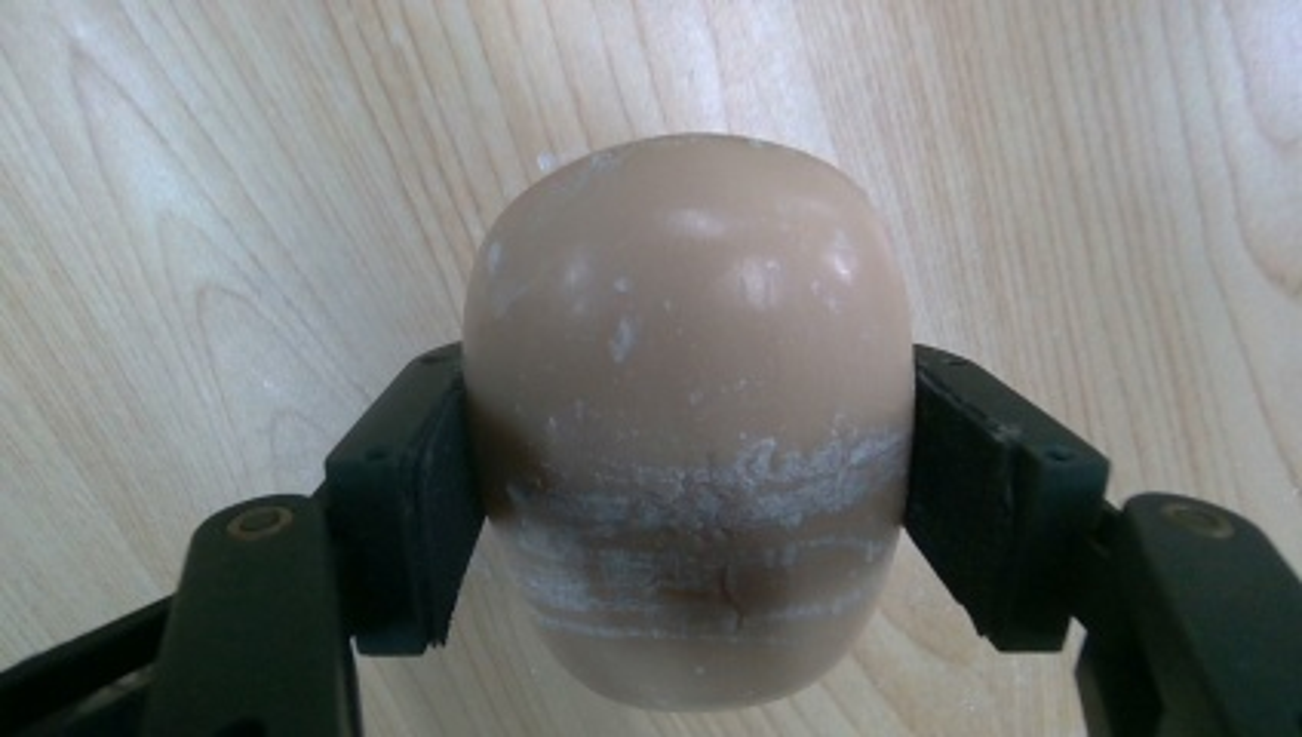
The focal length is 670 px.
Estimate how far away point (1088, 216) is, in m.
0.14
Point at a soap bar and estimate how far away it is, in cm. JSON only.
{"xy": [689, 345], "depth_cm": 6.3}
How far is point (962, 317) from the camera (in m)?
0.14
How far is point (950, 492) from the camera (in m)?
0.08
